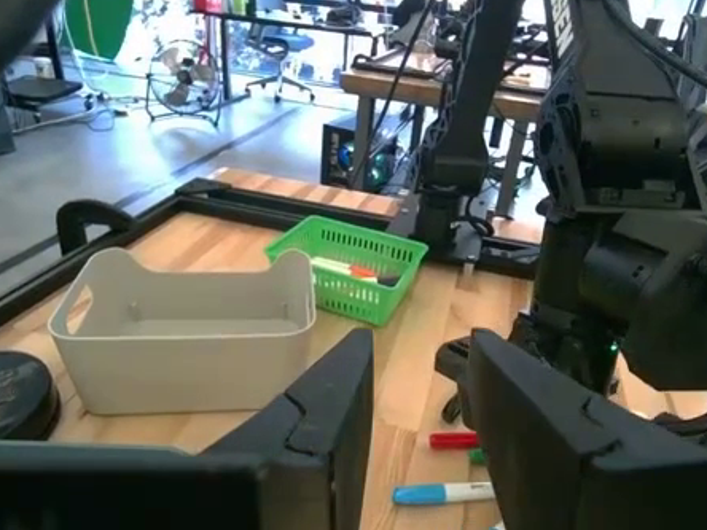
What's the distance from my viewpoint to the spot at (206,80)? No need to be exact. 459 centimeters
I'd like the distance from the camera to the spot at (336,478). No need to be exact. 6 centimeters
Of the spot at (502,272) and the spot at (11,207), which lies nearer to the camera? the spot at (502,272)
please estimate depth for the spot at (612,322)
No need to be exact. 24 centimeters
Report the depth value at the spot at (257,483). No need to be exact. 4 centimeters
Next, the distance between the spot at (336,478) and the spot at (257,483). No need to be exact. 3 centimeters
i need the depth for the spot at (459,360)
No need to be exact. 39 centimeters
